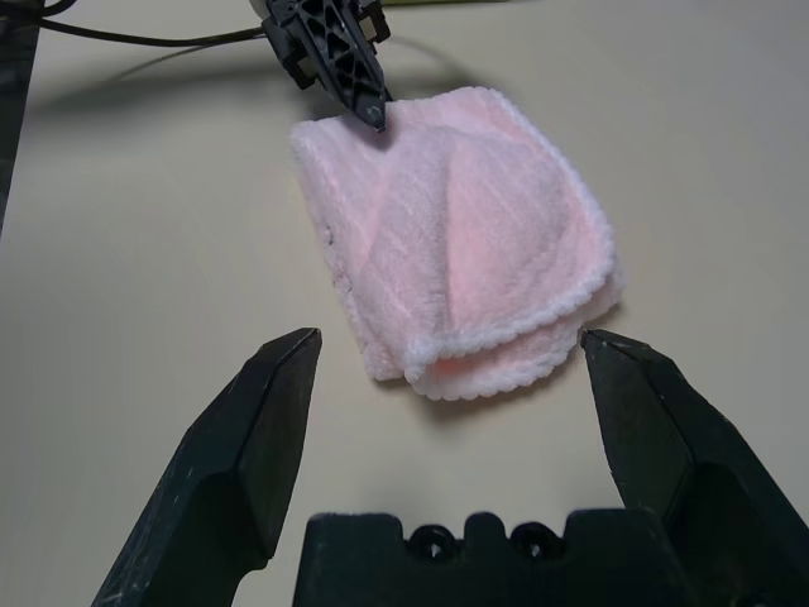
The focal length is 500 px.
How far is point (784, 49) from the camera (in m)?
0.457
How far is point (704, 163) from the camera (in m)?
0.327
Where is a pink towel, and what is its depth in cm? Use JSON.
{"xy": [468, 239], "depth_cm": 23.3}
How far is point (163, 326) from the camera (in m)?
0.215
